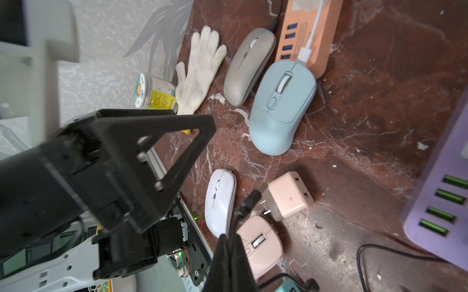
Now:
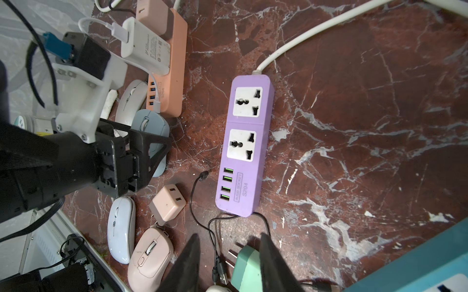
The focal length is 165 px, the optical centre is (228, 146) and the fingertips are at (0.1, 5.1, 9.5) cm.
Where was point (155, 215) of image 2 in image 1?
[270, 206]
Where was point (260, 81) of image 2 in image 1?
out of view
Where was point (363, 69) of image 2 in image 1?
out of view
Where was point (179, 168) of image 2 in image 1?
[307, 152]
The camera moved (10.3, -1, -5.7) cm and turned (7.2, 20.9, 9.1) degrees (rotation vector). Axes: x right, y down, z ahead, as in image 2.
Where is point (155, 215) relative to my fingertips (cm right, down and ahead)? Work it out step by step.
Match in image 1: (270, 206)
Lens distortion: small
With the camera's turn undone = (270, 206) rotated by (-7.2, -20.9, -9.1) degrees = (220, 225)
Shift in x = 220 − 155 = 65 px
Pixels from centre = 220 − 228 = -8 px
Depth = (focal length × move right − pixels from centre × move ahead) / shift = (165 × 10.3 − (-8) × (-5.7)) / 65 = (1699.5 − 45.6) / 65 = 1653.9 / 65 = 25.4 cm
Right of the camera ≈ -11.2 cm
Down from the camera ≈ 9.9 cm
Offset = (right, down, depth) − fingertips = (-11.2, 9.9, 25.4) − (0.1, 5.1, 9.5) = (-11.3, 4.8, 15.9) cm
Between the fingers? no
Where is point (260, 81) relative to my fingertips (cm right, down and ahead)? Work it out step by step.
Match in image 1: out of view, so can't triangulate
Depth ≈ 19.6 cm
Right of the camera ≈ 3.8 cm
Down from the camera ≈ -7.2 cm
Offset = (right, down, depth) − fingertips = (3.8, -7.2, 19.6) − (0.1, 5.1, 9.5) = (3.7, -12.3, 10.1) cm
Between the fingers? no
